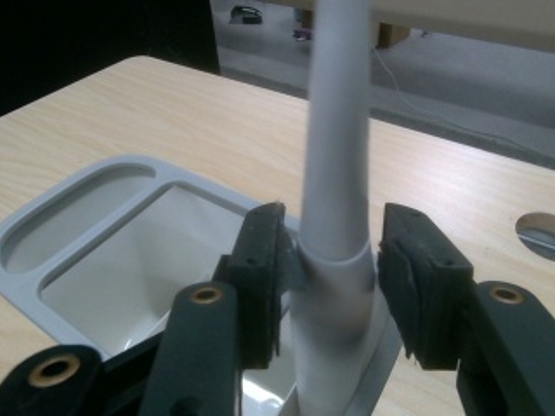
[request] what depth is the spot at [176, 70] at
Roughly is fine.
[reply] Approximately 50 centimeters
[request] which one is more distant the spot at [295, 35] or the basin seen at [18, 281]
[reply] The spot at [295, 35]
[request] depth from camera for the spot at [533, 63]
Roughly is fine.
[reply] Approximately 199 centimeters
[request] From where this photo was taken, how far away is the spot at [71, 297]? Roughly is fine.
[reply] Approximately 14 centimeters
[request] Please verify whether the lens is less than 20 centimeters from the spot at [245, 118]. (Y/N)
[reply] N
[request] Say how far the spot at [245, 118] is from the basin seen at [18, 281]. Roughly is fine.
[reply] Approximately 31 centimeters
